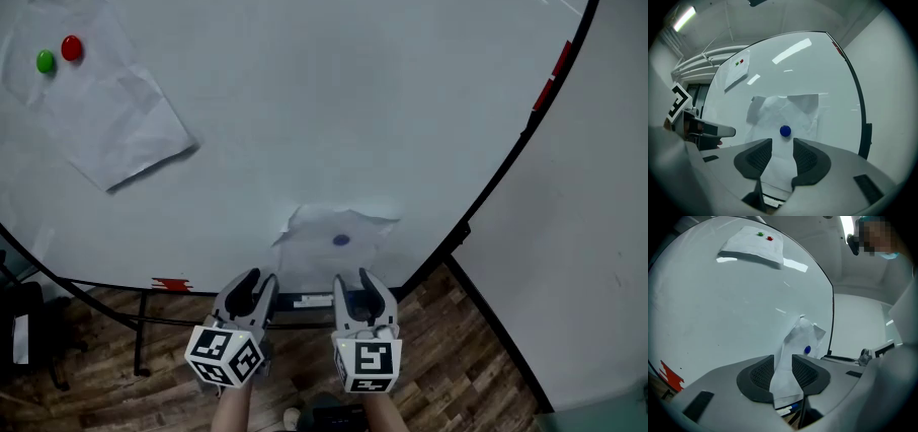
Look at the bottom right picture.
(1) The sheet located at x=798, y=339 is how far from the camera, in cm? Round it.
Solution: ~19 cm
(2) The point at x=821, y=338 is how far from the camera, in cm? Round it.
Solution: ~27 cm
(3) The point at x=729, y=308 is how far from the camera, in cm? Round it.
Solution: ~10 cm
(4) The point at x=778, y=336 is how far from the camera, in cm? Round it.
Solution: ~15 cm
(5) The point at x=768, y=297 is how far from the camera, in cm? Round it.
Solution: ~14 cm
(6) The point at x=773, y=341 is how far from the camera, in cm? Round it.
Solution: ~15 cm
